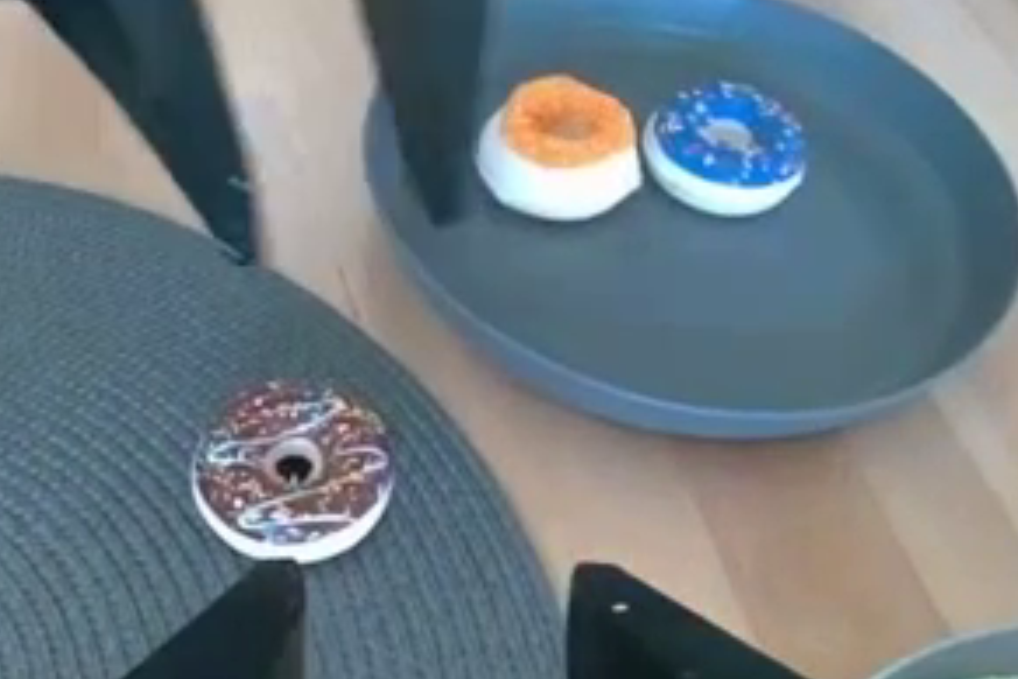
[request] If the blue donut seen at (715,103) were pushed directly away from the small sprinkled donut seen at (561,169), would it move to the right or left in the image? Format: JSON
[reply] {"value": "right"}
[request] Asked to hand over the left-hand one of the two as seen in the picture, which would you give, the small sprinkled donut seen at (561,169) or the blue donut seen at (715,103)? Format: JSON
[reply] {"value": "the small sprinkled donut"}
